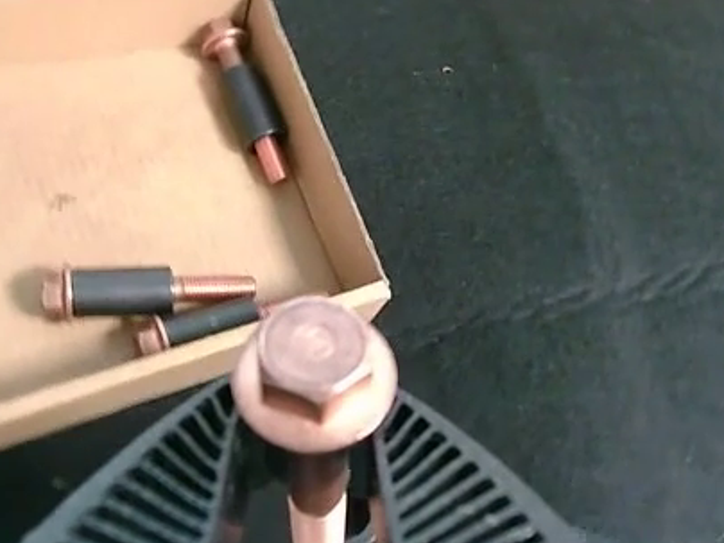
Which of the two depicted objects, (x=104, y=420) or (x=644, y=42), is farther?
(x=644, y=42)

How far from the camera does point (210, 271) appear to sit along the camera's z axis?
1.045 feet

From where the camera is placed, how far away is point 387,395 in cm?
10.7

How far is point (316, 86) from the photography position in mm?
381

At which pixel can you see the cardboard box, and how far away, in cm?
[8,144], 32.7 cm

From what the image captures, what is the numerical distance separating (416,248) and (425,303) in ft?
0.09

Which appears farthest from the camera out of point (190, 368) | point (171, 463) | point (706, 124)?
point (706, 124)

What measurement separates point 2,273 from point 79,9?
0.369 ft

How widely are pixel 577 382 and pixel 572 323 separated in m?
0.03

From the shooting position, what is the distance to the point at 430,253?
0.35 m

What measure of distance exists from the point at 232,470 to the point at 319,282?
0.730 feet

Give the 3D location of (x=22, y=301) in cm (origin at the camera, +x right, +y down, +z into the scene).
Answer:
(-12.1, 1.1, 29.7)

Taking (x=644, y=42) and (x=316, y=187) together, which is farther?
(x=644, y=42)

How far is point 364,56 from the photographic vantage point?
39.8cm

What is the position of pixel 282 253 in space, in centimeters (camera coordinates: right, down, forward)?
(-3.2, -0.7, 33.0)

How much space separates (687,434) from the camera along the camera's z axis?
0.33 m

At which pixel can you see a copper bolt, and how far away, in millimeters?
(314, 362), 102 millimeters

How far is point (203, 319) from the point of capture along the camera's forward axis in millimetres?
299

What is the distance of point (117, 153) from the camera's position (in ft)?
1.10
